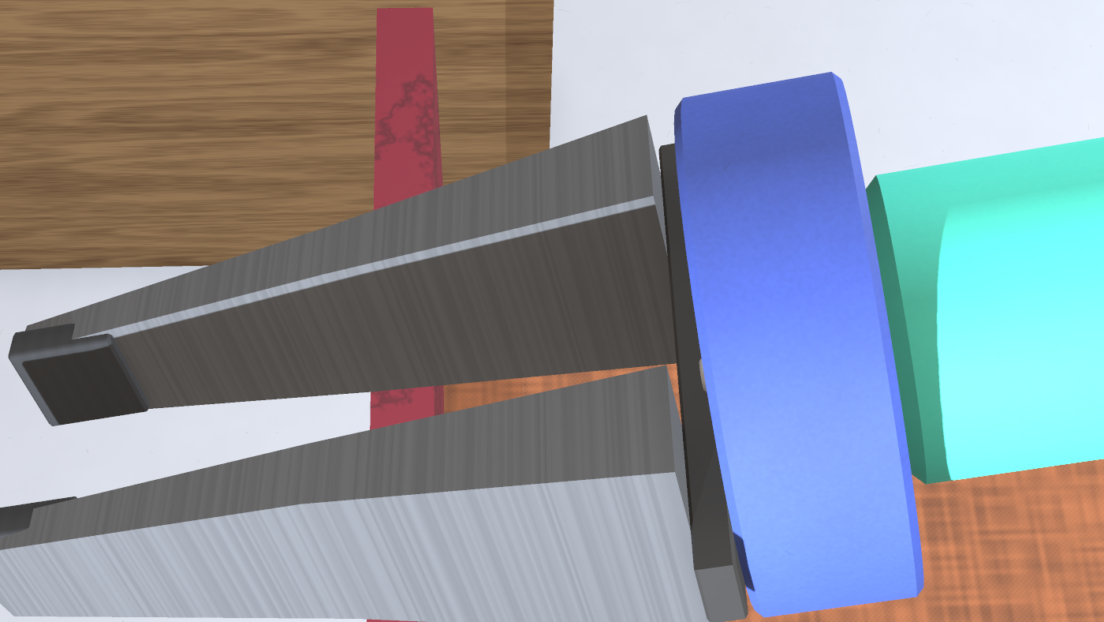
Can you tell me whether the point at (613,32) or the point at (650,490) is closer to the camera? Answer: point at (650,490)
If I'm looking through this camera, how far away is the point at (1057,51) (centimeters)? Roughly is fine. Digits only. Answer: 186
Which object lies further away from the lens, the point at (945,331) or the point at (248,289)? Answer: point at (248,289)
